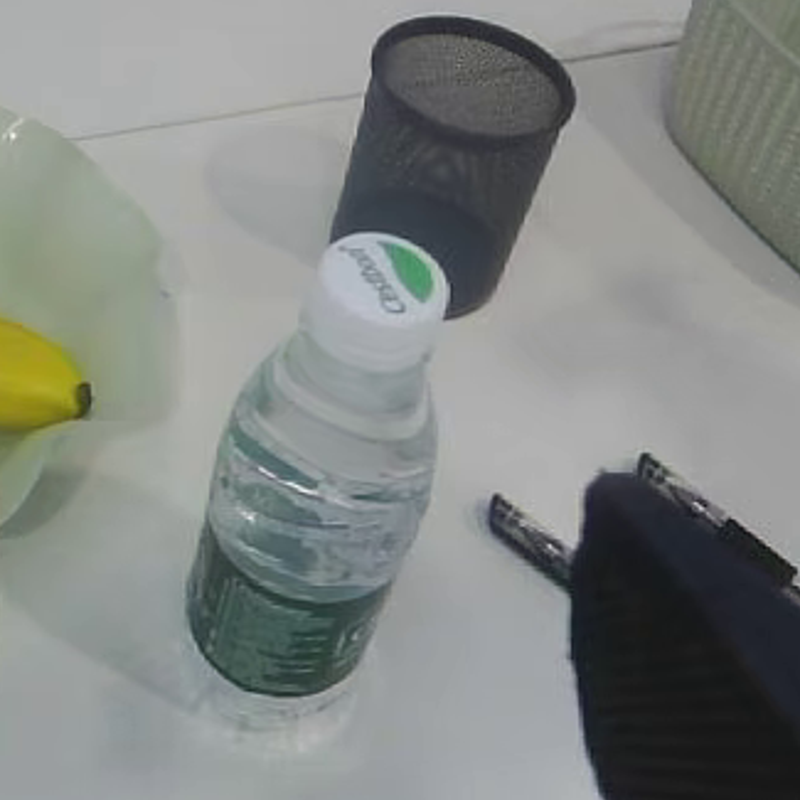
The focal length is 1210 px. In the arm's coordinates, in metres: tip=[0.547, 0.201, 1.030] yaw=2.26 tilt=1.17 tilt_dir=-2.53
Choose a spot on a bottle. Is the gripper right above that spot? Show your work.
Bottle: pixel (321, 481)
Going straight down, the gripper lands: below the picture
Error right in the picture ≈ 0.038 m
Error up in the picture ≈ 0.110 m
Picture right, in the arm's axes = (cos(yaw), sin(yaw)) = (cos(2.26), sin(2.26)) = (-0.636, 0.772)
Picture up, in the arm's axes = (-sin(yaw), cos(yaw)) = (-0.772, -0.636)
Move = error right × picture right + error up × picture up = 0.038 × (-0.636, 0.772) + 0.110 × (-0.772, -0.636) = (-0.109, -0.041) m
Goal = tip + move = (0.547, 0.201) + (-0.109, -0.041) = (0.438, 0.160) m
Distance to move = √((-0.109)² + (-0.041)²) = 0.116 m
Lined up (within 0.02 m)? 0.116 ≥ 0.02, so no
